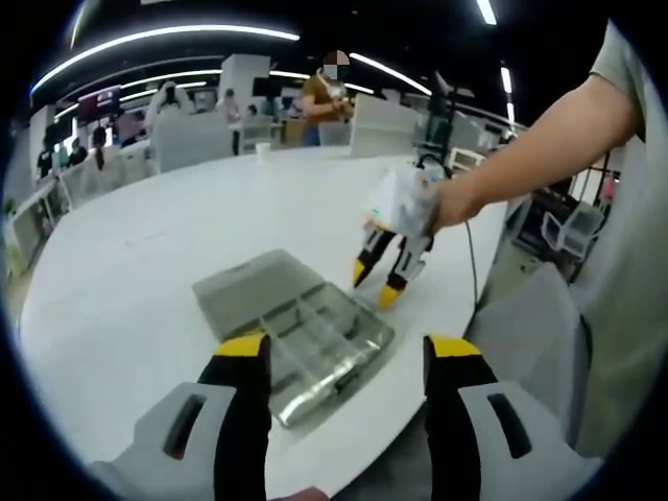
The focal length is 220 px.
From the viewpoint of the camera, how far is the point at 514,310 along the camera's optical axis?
0.243 m

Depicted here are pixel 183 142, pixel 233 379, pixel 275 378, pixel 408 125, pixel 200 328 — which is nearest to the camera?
pixel 233 379

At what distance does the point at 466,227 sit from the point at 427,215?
0.491 meters

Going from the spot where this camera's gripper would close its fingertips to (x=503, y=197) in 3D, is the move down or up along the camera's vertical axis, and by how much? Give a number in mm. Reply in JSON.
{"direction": "up", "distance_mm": 108}

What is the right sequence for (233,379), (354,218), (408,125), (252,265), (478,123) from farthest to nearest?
(478,123) > (408,125) > (354,218) > (252,265) > (233,379)

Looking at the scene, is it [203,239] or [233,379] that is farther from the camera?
[203,239]

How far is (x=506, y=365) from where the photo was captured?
183 millimetres

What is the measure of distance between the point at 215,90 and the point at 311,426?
17.300 feet

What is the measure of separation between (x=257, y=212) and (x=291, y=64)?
507.3cm

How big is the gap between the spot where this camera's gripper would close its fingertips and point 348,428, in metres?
0.152

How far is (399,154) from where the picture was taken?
4.944ft

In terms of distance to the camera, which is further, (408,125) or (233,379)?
(408,125)

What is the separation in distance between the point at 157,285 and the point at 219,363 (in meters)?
0.333

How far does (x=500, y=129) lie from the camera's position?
3.678 meters

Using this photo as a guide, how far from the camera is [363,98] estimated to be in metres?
1.004

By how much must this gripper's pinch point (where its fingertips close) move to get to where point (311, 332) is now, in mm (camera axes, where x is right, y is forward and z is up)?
(-40, 149, -68)

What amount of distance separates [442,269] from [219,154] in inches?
50.95

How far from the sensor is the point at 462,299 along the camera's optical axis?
0.356 metres

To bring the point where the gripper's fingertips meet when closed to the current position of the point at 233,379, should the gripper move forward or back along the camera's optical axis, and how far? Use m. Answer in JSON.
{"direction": "back", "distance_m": 0.056}

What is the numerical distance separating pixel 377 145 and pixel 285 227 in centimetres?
102.3

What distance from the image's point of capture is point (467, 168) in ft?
3.548

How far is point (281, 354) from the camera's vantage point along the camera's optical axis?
0.239 m

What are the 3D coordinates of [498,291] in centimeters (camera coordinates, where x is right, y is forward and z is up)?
(131.6, 152.6, -41.8)

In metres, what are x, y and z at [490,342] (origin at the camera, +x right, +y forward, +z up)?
(0.208, 0.241, -0.142)

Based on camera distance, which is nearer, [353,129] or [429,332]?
[429,332]

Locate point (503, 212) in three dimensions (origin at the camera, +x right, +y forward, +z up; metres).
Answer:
(0.764, 0.856, 0.145)

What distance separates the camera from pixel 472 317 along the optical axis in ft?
1.065
